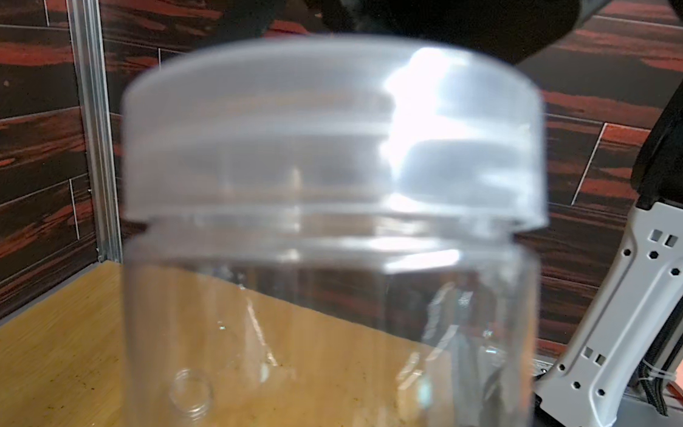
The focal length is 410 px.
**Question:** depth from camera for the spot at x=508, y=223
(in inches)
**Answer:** approximately 2.8 in

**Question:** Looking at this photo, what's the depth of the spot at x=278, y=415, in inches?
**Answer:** approximately 2.4 in

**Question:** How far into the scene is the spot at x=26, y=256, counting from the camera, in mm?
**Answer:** approximately 621 mm

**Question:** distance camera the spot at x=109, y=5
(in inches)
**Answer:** approximately 26.4 in

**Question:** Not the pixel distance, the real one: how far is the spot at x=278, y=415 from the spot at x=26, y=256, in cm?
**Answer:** approximately 75.5 cm

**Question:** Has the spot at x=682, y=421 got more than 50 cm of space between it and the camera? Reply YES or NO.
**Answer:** YES

